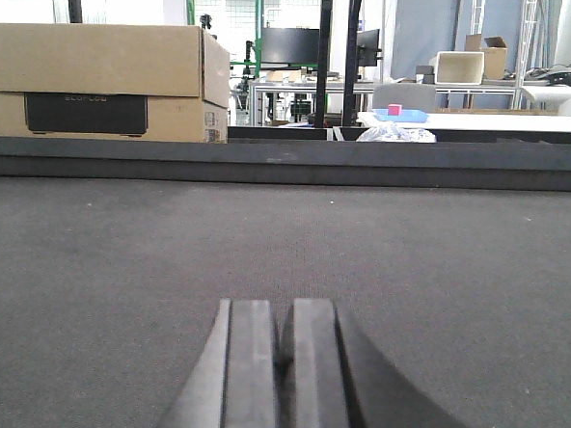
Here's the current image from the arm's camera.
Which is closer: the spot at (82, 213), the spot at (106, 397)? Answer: spot at (106, 397)
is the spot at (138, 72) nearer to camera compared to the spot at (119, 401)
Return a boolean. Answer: False
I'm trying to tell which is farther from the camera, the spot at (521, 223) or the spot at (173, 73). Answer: spot at (173, 73)
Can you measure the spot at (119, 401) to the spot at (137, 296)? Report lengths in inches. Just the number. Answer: 6.2
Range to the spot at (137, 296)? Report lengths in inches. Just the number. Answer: 19.2
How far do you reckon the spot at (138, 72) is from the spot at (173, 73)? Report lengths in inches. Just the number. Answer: 2.6
